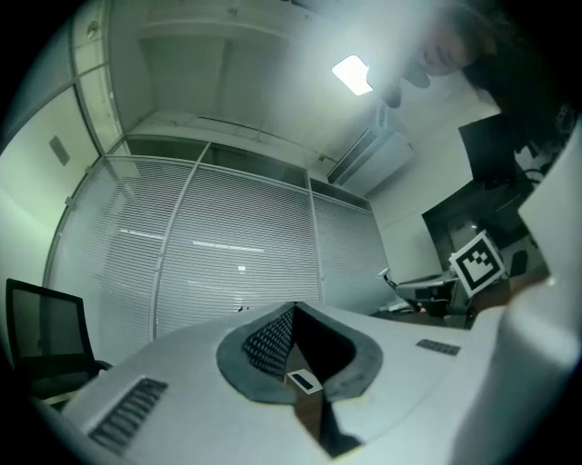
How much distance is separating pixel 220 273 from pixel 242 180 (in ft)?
3.10

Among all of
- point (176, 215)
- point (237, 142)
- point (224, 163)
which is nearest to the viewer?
point (176, 215)

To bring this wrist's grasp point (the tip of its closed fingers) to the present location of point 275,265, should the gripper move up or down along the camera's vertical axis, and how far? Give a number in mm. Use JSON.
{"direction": "down", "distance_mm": 218}

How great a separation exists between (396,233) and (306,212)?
144.7 centimetres

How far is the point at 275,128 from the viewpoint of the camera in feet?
6.17

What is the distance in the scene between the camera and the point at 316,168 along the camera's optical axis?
79.25 inches

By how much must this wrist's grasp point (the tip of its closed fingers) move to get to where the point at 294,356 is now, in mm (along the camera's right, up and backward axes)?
(-7, -574, -448)

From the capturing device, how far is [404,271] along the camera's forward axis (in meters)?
1.58

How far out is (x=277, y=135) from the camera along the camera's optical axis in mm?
1988

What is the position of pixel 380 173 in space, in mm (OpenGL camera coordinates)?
(1318, 921, -1791)

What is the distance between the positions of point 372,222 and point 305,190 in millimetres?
1280

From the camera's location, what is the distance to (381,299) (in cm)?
148.9

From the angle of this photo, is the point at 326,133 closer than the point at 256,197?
No

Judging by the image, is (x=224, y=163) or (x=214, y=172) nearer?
(x=214, y=172)

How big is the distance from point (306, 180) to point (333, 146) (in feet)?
3.58

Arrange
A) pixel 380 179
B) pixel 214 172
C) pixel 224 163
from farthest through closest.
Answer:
pixel 380 179 → pixel 224 163 → pixel 214 172

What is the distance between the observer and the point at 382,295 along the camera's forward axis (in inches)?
59.86

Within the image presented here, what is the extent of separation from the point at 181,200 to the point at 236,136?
1225 millimetres

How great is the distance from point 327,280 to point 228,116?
2.65 metres

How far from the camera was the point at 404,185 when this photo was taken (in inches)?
69.22

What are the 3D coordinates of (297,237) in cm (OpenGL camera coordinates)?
(3.8, -4.1, -133.3)

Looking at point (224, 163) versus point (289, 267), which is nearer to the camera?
point (289, 267)

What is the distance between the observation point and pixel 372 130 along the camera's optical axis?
1291mm

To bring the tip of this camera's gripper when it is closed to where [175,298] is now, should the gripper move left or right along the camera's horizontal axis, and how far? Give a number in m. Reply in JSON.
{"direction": "left", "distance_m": 0.799}

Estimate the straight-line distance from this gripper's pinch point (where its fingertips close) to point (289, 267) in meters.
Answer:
1.09

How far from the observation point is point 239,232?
110.0 centimetres

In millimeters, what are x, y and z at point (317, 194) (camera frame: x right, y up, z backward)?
(305, 493, -1701)
